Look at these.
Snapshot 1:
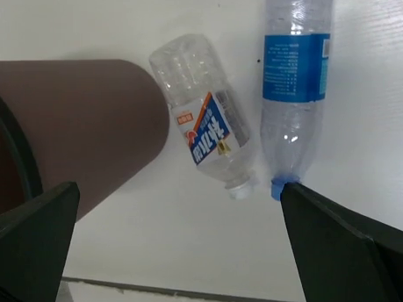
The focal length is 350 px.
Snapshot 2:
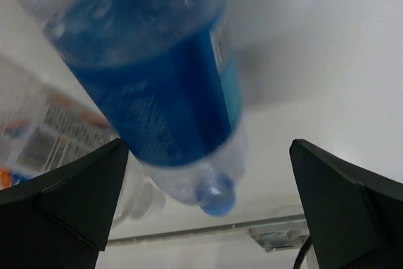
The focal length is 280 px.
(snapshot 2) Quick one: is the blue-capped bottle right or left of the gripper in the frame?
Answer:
left
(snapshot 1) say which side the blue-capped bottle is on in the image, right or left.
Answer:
right
